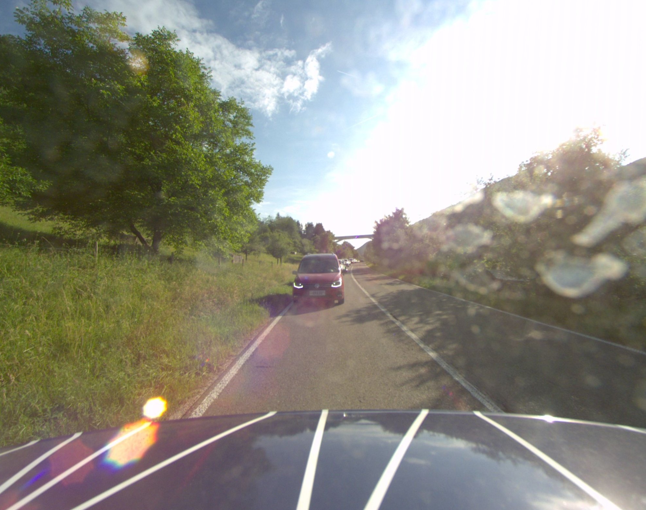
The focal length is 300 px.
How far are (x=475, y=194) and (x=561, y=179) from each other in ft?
24.8

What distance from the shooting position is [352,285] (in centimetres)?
1836

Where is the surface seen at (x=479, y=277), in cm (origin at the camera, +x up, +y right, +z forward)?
(-123, 828, 1554)

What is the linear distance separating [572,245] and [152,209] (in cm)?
1583

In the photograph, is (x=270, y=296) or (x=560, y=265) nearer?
(x=560, y=265)

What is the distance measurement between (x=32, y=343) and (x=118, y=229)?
11.6m

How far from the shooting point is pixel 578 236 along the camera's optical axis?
7.48m

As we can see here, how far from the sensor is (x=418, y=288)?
1500cm

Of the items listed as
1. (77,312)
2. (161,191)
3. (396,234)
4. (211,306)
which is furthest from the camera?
(396,234)

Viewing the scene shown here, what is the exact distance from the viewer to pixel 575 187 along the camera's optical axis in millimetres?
8884

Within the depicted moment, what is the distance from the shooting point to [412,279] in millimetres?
18813

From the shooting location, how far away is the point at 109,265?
30.6 ft

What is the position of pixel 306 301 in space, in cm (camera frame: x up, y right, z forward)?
(-150, -53, 946)

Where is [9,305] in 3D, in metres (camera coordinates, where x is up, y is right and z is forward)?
(-0.87, -5.31, 5.04)

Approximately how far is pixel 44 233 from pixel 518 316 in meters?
22.8

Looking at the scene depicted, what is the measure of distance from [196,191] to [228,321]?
11273 mm

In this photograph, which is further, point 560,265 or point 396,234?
point 396,234

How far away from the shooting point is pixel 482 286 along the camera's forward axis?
15347mm

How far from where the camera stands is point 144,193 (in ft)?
50.3

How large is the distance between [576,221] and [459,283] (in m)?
8.77

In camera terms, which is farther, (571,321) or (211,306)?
(211,306)

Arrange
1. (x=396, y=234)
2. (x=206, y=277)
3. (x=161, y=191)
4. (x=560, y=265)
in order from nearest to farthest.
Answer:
(x=560, y=265) → (x=206, y=277) → (x=161, y=191) → (x=396, y=234)

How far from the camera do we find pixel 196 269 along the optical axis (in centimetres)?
1397
